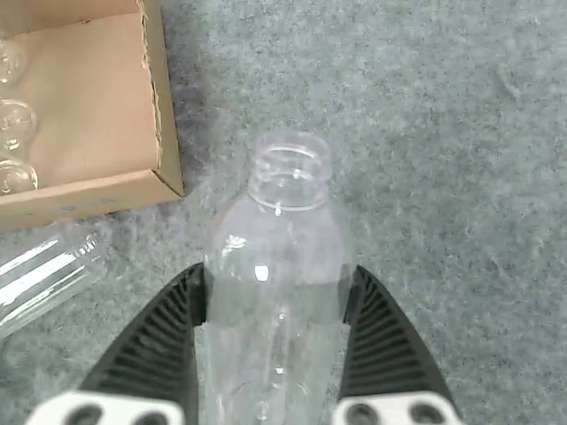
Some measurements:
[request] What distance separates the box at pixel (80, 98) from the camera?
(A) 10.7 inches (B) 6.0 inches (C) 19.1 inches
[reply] (A)
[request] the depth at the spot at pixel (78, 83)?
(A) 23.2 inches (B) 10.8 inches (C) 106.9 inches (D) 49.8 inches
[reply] (B)
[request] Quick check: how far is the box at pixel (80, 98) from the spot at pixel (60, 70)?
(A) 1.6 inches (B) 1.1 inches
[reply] (B)
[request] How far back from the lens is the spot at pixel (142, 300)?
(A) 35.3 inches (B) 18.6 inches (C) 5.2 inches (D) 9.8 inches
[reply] (D)
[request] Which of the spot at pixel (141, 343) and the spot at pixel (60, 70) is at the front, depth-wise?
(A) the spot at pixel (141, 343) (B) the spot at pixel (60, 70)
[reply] (A)
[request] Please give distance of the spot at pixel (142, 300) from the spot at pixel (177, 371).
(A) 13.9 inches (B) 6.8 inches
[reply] (B)
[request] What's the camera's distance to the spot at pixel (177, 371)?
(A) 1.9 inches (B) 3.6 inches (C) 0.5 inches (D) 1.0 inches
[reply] (B)
